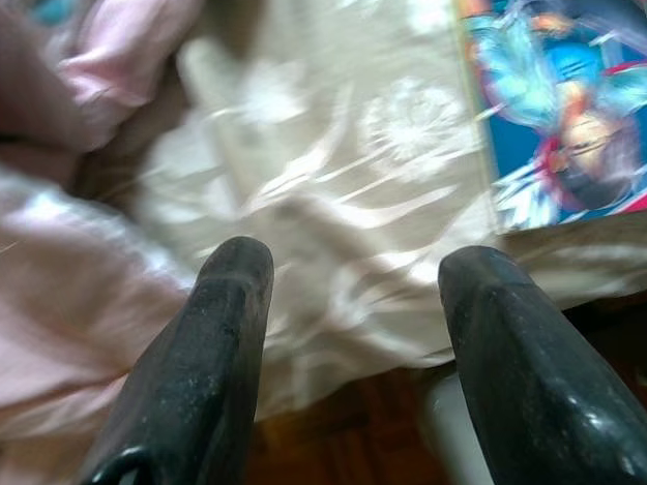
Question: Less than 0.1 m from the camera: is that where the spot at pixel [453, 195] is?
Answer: Nope.

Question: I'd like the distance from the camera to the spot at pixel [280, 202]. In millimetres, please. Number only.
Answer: 239

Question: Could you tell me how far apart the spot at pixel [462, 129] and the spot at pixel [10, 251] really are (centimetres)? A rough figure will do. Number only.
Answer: 22

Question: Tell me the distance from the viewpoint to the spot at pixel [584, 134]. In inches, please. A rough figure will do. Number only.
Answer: 9

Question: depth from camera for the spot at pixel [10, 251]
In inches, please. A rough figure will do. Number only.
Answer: 6

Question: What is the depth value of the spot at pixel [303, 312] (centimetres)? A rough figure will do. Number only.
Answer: 25

